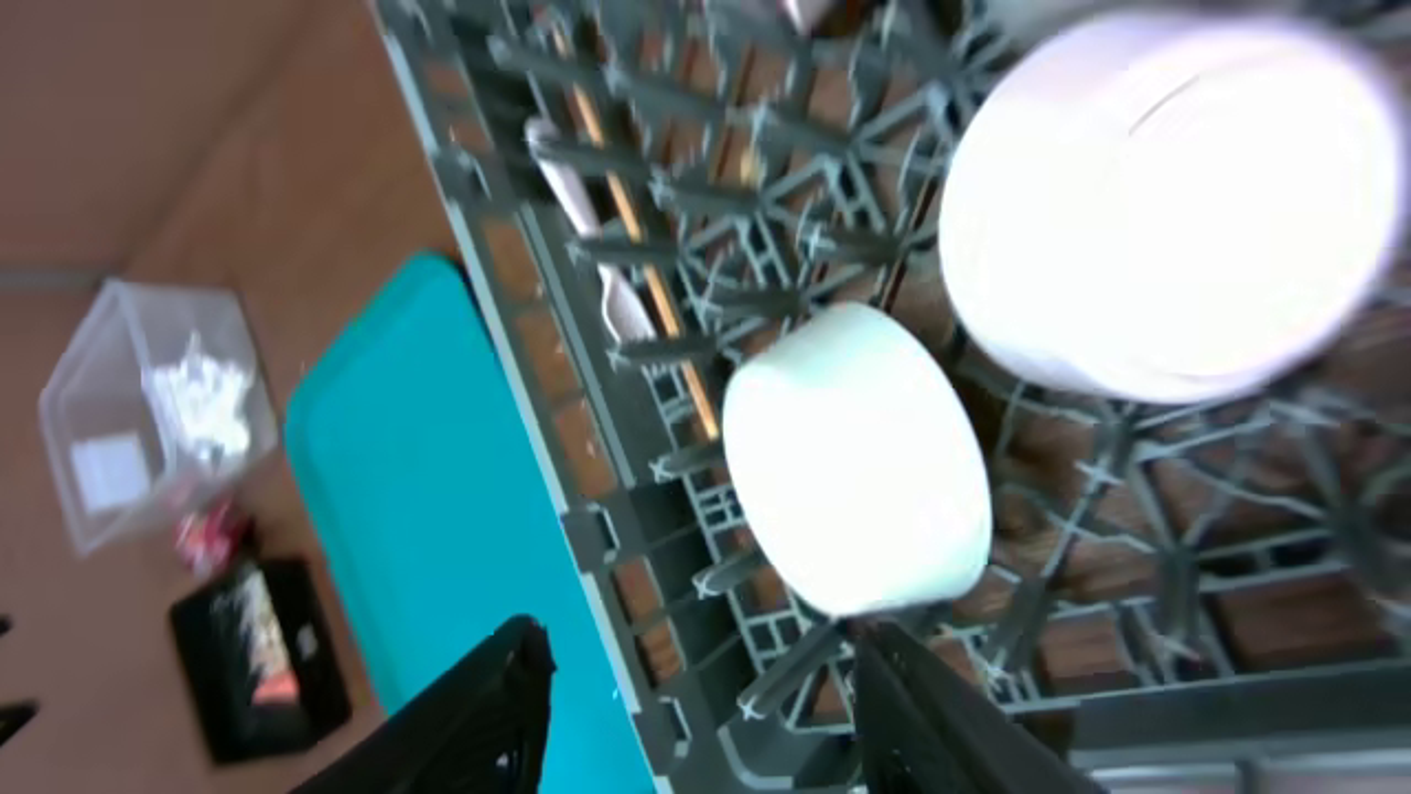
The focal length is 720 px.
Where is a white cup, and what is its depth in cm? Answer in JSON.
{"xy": [854, 459], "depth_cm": 25.1}
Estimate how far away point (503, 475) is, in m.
0.50
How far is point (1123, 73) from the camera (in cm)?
18.3
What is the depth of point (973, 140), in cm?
21.5
